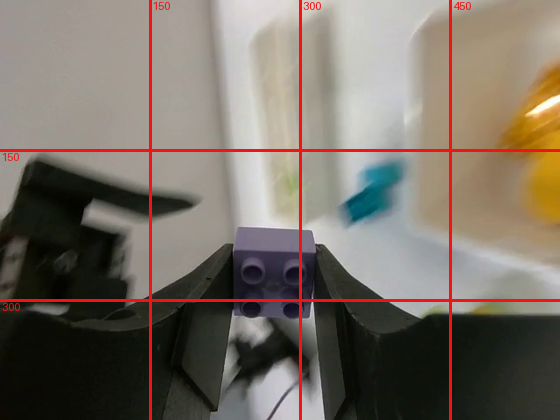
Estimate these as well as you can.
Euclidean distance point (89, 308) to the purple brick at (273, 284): 0.21 meters
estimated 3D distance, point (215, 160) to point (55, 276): 0.62 meters
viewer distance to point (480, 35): 0.23 meters
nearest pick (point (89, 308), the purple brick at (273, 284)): the purple brick at (273, 284)
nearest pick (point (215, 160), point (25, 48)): point (25, 48)
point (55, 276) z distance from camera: 0.27 meters
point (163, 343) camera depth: 0.06 meters
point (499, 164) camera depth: 0.27 meters
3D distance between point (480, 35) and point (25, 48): 0.75 meters
